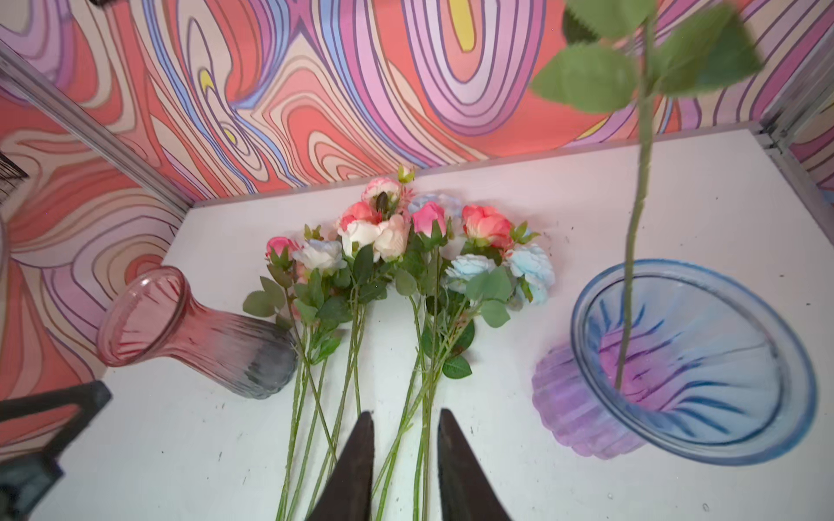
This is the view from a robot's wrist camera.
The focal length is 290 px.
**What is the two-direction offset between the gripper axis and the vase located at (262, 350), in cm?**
18.1 centimeters left, 19.0 centimeters down

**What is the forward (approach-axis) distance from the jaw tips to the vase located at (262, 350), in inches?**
9.4 inches

